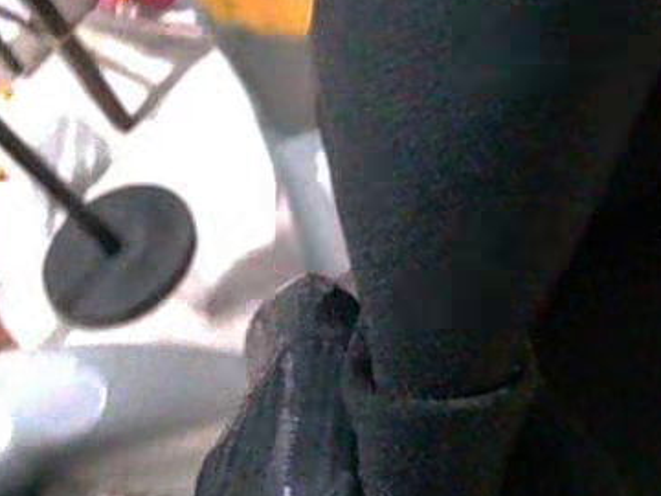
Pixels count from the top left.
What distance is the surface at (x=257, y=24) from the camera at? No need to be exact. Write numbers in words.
Seven hundred twenty millimetres.
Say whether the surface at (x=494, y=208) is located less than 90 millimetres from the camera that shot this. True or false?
True.
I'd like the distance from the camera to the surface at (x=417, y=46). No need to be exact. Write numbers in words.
Fifty-two millimetres.
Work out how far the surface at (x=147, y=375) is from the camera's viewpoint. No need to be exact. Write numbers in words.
Four hundred eighteen millimetres.
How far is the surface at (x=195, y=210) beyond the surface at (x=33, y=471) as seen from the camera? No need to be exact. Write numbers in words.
Nine hundred two millimetres.
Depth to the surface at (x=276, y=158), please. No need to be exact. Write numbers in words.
Nine hundred twenty-five millimetres.
